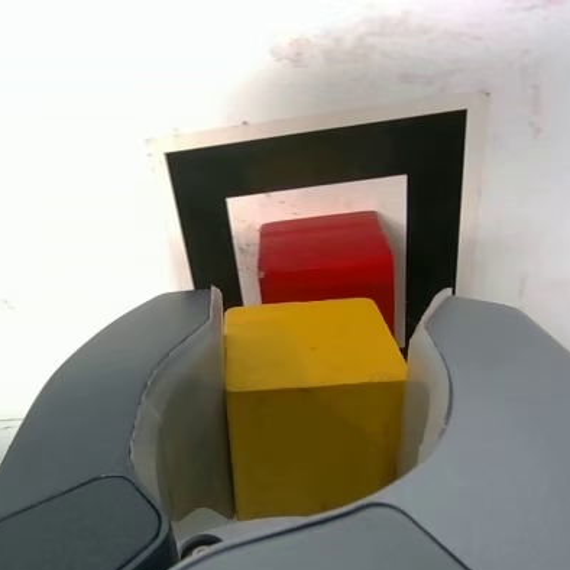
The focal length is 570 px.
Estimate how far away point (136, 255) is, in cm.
21.2
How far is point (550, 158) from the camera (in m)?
0.181
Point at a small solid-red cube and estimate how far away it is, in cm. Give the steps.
Location: (332, 256)
Opposite edges: (259, 272), (394, 272)
Size in the image = 394 - 259 = 135 px
Real size ≈ 3.9 cm
Depth = focal length * real size / size in the image = 570 * 3.9 / 135 = 16.5 cm
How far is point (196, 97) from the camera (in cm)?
17.9
